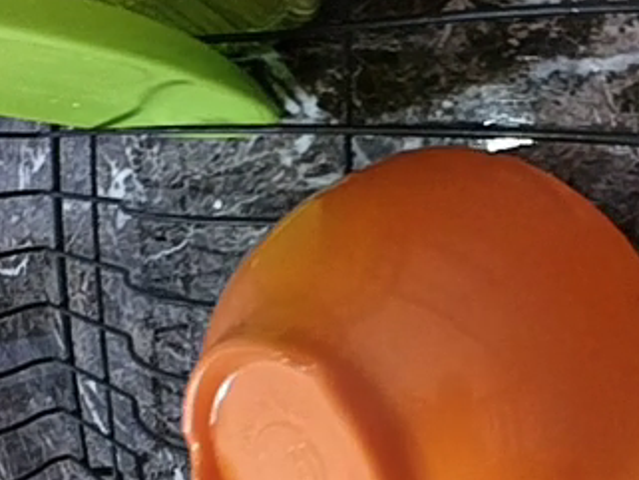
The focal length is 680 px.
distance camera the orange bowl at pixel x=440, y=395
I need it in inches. 3.9in.
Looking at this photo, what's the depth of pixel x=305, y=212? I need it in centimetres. 13.5cm.
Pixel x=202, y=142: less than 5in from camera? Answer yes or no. No.
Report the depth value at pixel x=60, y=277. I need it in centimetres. 33.9cm.
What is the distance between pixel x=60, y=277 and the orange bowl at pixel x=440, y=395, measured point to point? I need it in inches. 11.2in.
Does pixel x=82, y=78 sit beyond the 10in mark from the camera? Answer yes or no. No.
